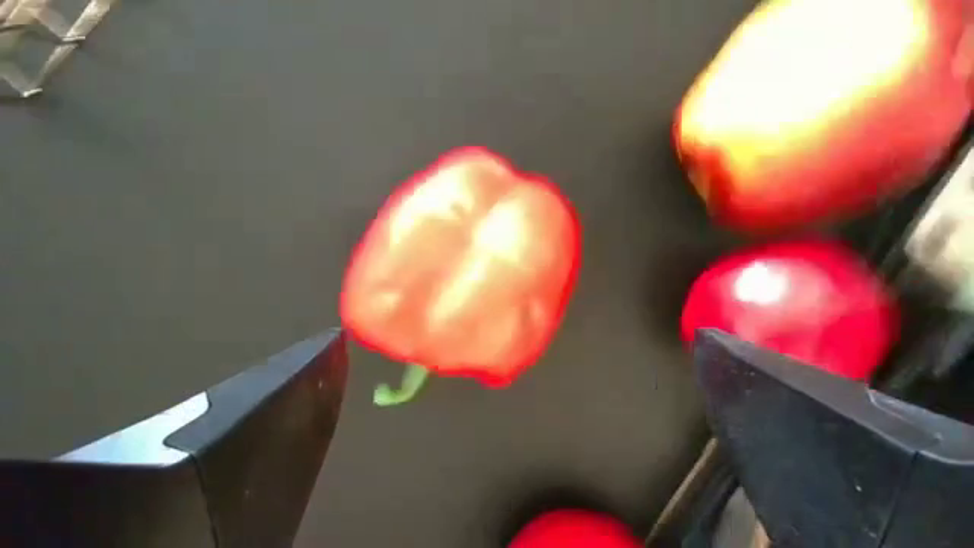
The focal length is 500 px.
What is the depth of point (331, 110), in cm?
21.5
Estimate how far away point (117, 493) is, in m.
0.047
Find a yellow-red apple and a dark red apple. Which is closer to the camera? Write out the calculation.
Yellow-red apple: at (830, 105), depth ≈ 16.3 cm
Dark red apple: at (784, 305), depth ≈ 18.8 cm
Compare the depths: 16.3 < 18.8
Closer to the camera: yellow-red apple
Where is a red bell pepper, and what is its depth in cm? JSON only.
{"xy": [463, 282], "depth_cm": 15.0}
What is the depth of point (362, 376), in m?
0.240
